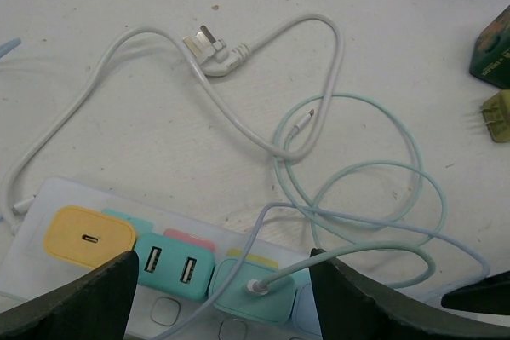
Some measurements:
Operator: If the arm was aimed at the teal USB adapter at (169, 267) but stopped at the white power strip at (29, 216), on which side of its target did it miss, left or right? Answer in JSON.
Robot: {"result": "left"}
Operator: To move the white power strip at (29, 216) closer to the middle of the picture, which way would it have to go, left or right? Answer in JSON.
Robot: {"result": "right"}
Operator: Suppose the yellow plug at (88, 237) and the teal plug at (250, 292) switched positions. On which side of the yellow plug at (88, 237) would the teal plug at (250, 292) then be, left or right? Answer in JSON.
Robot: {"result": "left"}
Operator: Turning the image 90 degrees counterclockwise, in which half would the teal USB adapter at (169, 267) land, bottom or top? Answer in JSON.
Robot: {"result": "bottom"}
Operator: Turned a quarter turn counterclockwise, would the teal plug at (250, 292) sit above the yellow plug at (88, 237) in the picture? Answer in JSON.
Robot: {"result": "yes"}
